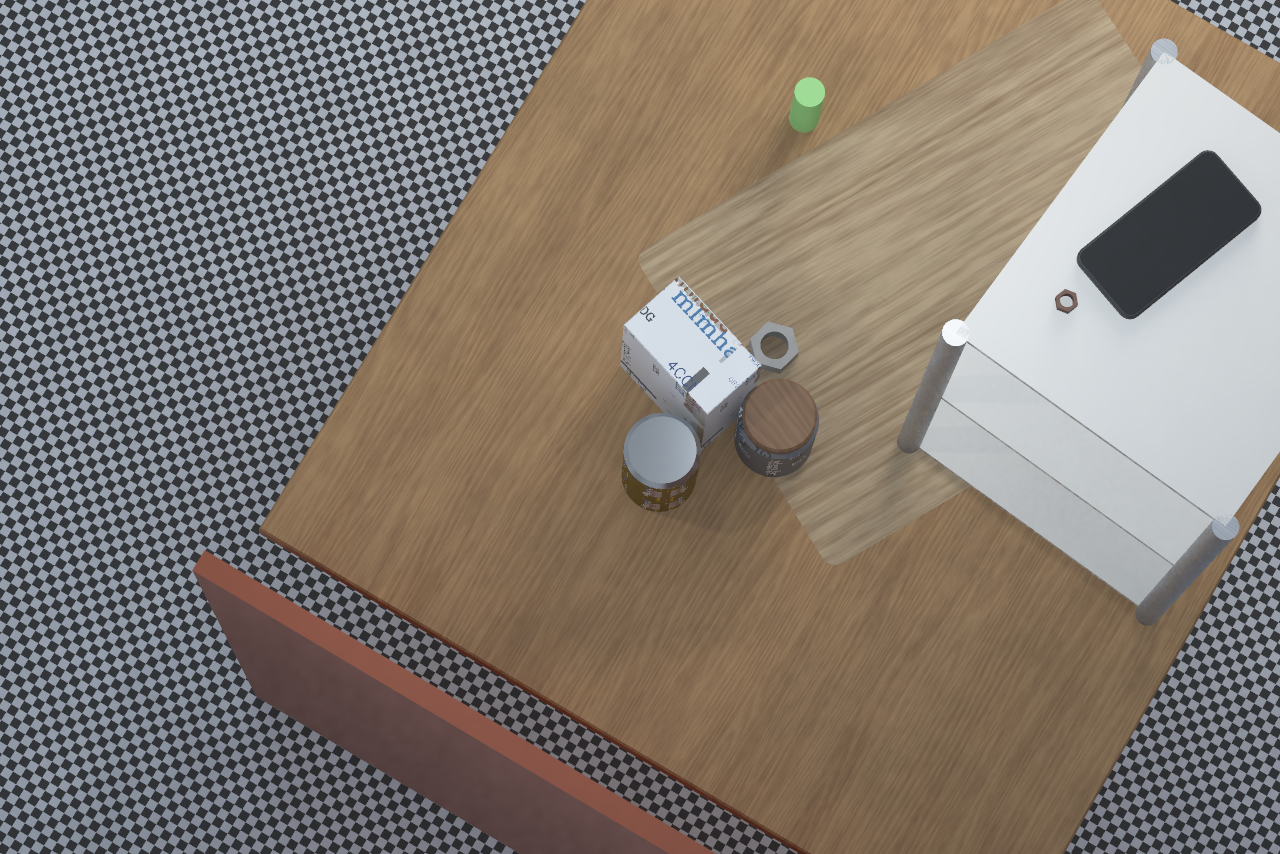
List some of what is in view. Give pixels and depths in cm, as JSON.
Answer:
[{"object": "box", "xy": [688, 361], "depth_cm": 368.7}, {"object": "phone", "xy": [1168, 234], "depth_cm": 341.7}]

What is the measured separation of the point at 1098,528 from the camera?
12.577 feet

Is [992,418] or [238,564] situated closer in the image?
[992,418]

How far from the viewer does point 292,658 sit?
153.59 inches

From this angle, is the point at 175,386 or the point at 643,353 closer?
the point at 643,353

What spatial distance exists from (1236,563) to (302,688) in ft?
3.374

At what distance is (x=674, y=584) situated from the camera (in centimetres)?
382.3

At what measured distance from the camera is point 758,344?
12.611 ft

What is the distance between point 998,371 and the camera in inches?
142.91

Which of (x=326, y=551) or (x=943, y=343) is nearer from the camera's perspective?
(x=943, y=343)

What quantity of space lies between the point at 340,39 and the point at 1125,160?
54.58 inches

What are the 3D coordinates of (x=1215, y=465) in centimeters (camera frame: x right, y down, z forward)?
(44.6, 3.0, 339.1)

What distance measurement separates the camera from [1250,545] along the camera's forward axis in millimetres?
4534

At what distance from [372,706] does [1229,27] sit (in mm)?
1322

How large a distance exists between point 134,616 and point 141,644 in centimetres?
3.0

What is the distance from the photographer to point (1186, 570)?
354.2 cm

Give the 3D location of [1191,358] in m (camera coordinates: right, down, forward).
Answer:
(0.429, -0.053, 3.407)

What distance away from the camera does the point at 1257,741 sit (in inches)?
176.97
